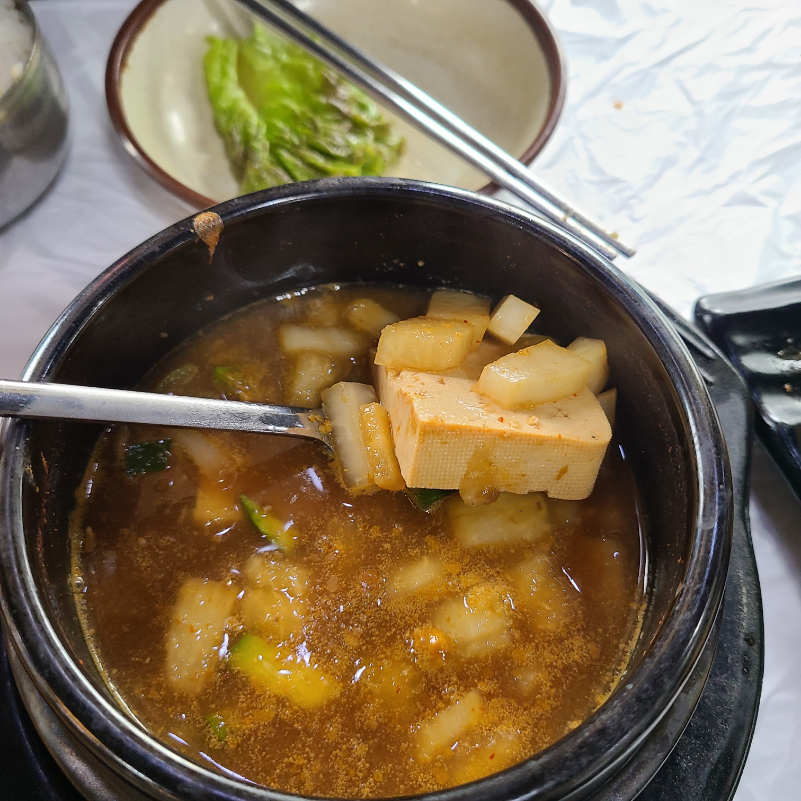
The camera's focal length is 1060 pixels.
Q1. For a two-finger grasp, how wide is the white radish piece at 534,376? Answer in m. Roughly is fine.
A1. Best guess: 0.01 metres.

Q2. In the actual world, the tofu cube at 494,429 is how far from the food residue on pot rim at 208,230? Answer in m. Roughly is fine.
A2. Approximately 0.07 metres.

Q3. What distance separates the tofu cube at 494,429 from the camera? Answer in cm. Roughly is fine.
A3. That's 21 centimetres.

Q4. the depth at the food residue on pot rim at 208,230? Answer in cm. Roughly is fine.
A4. It's 22 centimetres away.

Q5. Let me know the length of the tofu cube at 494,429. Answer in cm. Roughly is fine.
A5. 5 centimetres or so.

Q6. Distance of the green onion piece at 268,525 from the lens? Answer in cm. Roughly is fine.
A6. It's 22 centimetres away.

